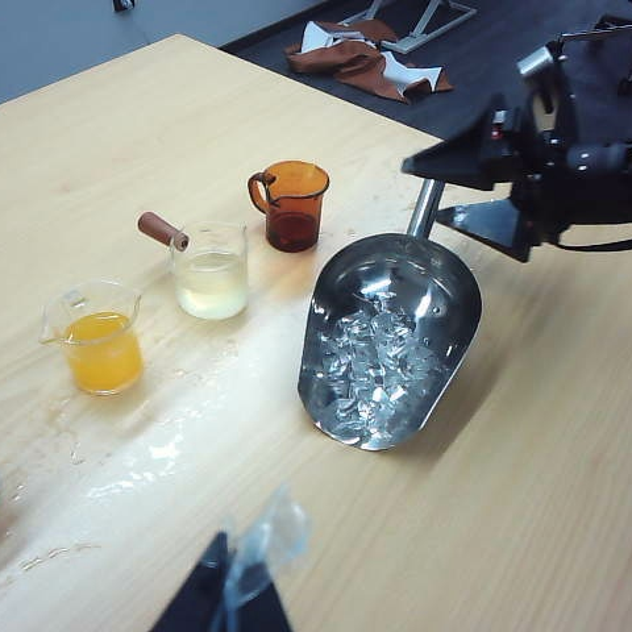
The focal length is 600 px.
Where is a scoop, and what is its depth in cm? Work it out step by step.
Pixel: (393, 329)
Opposite edges: (318, 276), (468, 347)
Size in the image = √((468 − 318)² + (347 − 276)²) = 166 px
Real size ≈ 12.3 cm
Depth = focal length × real size ÷ size in the image = 600 × 12.3 ÷ 166 = 44.5 cm
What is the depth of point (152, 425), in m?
0.410
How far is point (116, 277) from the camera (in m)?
0.512
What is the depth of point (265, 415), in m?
0.420
